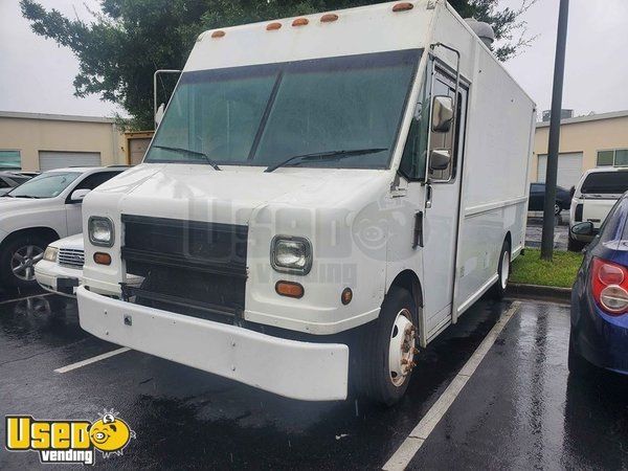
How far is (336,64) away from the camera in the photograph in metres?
3.82

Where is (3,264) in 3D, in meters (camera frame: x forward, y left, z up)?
(6.89, 4.36, -0.40)

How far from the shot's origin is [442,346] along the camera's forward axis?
203 inches

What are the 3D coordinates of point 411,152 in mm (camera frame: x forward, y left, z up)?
(3529, -704, 599)

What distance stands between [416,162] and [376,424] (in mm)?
1907

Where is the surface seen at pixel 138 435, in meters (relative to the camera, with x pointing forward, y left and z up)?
(3.32, 1.19, -1.36)

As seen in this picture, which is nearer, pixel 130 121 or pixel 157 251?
pixel 157 251

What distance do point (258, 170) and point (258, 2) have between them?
7260 mm

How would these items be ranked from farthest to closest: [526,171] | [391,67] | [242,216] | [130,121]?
1. [130,121]
2. [526,171]
3. [391,67]
4. [242,216]

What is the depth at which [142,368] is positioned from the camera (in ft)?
14.5

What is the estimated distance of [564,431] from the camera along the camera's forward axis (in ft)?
11.3

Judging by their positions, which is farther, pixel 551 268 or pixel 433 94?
pixel 551 268

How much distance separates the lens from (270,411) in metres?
3.66

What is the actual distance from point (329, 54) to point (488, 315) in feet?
13.6

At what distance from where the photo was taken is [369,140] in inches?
137

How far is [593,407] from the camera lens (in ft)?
12.5

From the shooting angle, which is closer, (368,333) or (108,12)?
(368,333)

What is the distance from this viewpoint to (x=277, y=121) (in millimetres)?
3824

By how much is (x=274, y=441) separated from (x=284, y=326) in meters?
0.91

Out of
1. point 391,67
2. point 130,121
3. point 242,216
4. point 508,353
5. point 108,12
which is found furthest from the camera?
point 130,121

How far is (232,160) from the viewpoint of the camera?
3877mm

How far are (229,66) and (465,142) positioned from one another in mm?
2274

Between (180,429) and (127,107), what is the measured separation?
39.6 feet
